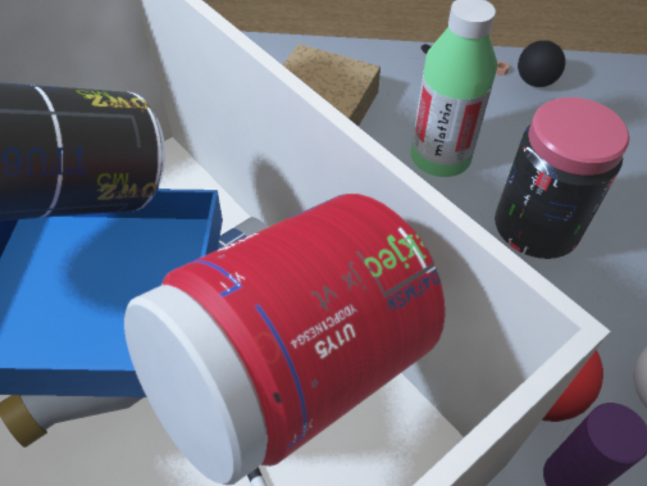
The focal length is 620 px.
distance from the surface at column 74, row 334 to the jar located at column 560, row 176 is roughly 12.1 in
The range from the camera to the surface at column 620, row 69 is 24.0 in.
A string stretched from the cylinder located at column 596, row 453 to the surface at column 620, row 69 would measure 17.2 in.
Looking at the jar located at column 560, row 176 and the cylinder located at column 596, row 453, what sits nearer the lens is the cylinder.
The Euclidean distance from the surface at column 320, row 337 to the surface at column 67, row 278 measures 7.5 in.
